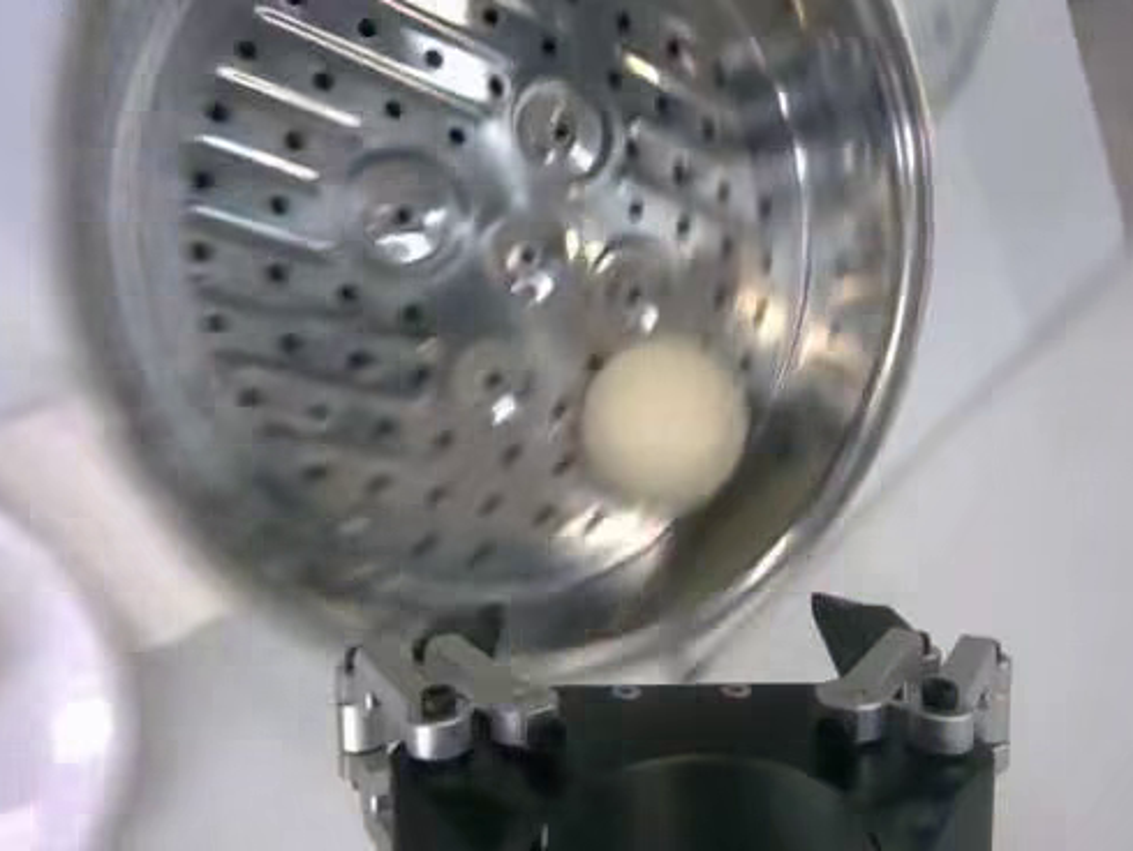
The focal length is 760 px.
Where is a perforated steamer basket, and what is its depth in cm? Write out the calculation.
Location: (408, 200)
Edge pixels: (82, 334), (914, 334)
Size in the image = 914 - 82 = 832 px
Physical size ≈ 29.4 cm
Depth = focal length · physical size / size in the image = 760 · 29.4 / 832 = 26.9 cm
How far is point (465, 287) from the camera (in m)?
0.301
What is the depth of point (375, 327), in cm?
29.0
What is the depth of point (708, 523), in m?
0.329
